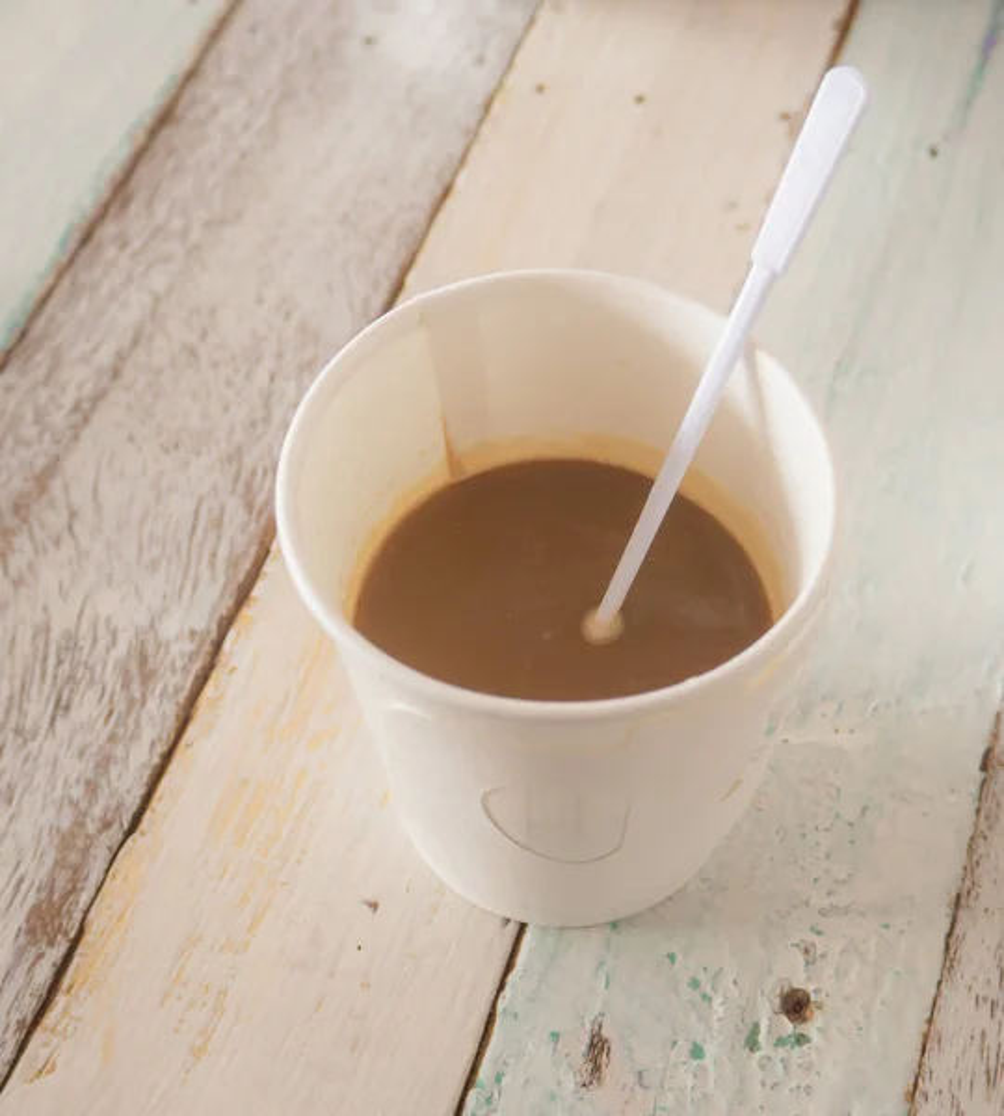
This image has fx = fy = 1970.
[INFO] the cup rim depth value: 0.278 meters
[INFO] depth separation the spot at (x=685, y=718) to the spot at (x=86, y=860): 0.084 meters
[INFO] depth of the spot at (x=932, y=646): 0.385 meters
[INFO] measured depth of the white plastic stirrer: 0.297 meters
[INFO] Euclidean distance the white plastic stirrer at pixel (x=746, y=305) to the cup rim at pixel (x=521, y=704): 0.070 meters
[INFO] the spot at (x=330, y=748) depth (from camera): 0.380 meters
